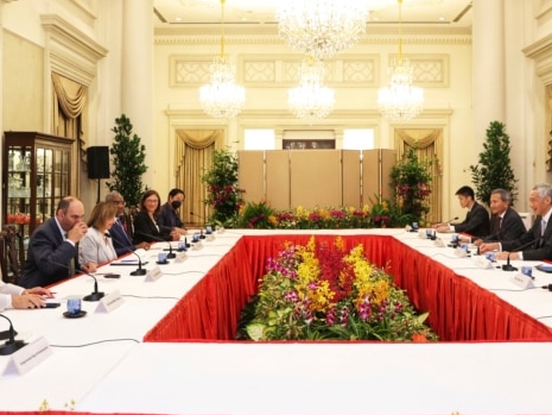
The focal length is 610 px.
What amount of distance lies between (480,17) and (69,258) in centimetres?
763

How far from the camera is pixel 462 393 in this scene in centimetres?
171

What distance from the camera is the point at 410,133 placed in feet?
44.1

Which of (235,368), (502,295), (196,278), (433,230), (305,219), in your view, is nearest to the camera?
(235,368)

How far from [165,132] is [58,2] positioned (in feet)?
19.4

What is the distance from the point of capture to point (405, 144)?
1342 cm

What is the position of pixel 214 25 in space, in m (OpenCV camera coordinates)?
(-1.35, -3.97, 13.40)

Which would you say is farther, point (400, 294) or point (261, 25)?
point (261, 25)

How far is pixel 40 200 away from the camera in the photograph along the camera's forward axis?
6.97 m

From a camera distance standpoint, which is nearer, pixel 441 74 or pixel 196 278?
pixel 196 278

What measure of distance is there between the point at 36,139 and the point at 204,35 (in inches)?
300

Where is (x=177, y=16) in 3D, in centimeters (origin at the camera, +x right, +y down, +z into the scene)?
(-206, -399, 1283)

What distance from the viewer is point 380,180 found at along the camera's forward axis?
10036mm

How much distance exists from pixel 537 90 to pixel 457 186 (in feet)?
14.9

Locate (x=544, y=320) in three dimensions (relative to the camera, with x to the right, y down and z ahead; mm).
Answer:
(1142, 480, 2586)

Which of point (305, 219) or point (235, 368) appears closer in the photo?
point (235, 368)

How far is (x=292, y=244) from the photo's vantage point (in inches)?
279

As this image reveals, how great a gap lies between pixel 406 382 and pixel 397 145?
11949 millimetres

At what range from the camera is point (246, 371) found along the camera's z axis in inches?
76.4

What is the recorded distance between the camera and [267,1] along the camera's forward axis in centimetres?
1181

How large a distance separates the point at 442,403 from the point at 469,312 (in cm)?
212

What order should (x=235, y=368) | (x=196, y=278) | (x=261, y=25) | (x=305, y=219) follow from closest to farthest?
(x=235, y=368)
(x=196, y=278)
(x=305, y=219)
(x=261, y=25)

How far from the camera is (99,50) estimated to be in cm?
908
